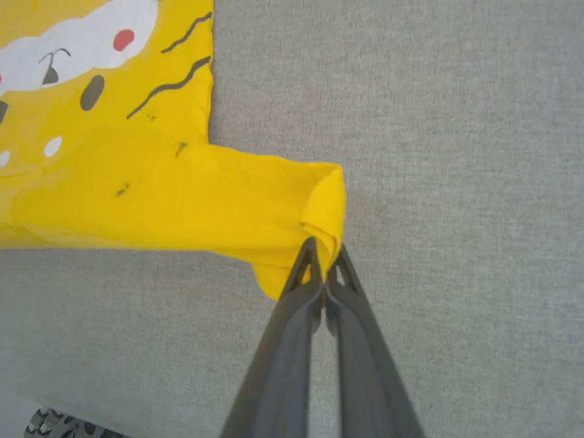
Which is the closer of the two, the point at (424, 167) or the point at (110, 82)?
The point at (424, 167).

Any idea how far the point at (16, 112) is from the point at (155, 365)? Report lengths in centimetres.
24.9 cm.

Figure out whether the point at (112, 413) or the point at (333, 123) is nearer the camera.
The point at (333, 123).

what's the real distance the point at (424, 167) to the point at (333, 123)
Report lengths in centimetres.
5.9 cm.

